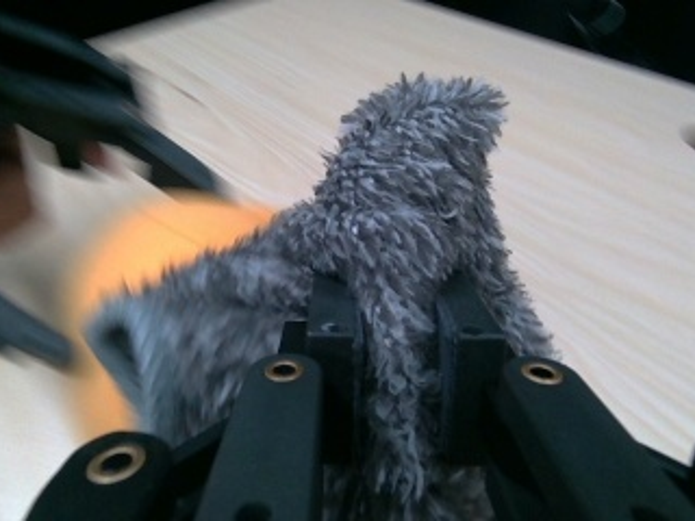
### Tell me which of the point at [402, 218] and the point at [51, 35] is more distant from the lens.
Ranking the point at [402, 218] and the point at [51, 35] by depth, the farther comes out as the point at [51, 35].

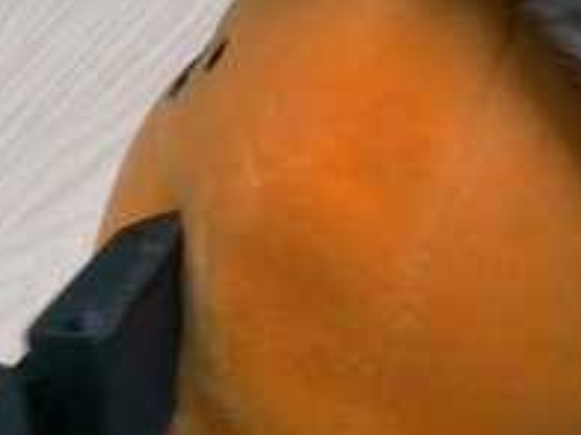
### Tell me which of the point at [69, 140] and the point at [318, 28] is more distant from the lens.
Ranking the point at [69, 140] and the point at [318, 28] by depth, the farther comes out as the point at [69, 140].

